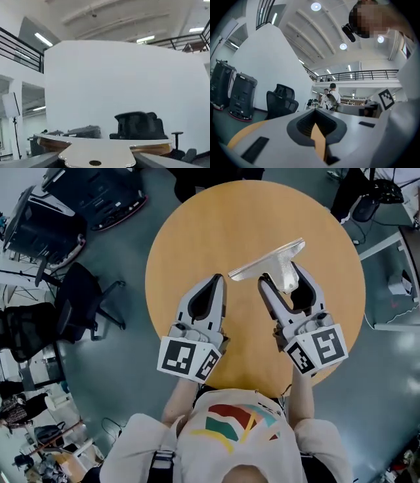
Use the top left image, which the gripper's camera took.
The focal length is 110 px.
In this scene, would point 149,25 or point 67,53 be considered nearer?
point 67,53

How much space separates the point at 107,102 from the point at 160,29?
6.387m

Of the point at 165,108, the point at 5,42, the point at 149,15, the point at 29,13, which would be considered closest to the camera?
the point at 165,108

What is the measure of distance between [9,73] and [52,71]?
1.158 metres

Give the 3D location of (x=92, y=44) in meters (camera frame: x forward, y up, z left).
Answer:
(2.779, 1.018, 0.321)

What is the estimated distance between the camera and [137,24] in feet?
18.535

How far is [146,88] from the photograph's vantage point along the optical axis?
2.080m

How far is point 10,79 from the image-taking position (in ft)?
6.996

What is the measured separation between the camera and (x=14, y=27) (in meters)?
2.572

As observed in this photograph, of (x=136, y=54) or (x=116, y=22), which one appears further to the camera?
(x=116, y=22)

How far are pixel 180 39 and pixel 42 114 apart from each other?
7.155 m

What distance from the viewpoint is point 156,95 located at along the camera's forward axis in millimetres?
1994

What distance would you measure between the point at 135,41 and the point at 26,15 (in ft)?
18.749

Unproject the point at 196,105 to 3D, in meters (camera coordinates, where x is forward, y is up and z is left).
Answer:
(1.748, -0.370, -1.773)

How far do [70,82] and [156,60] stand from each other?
2.073 m

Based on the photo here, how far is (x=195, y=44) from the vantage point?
368.1 cm

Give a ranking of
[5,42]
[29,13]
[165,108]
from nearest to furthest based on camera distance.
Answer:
[165,108], [5,42], [29,13]

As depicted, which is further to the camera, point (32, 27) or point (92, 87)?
point (32, 27)

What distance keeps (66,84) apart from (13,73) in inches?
53.67

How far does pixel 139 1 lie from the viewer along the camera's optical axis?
14.884 ft

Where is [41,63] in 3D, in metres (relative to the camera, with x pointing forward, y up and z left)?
(3.366, 0.727, 2.146)

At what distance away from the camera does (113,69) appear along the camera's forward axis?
238.8 centimetres

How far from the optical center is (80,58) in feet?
9.045
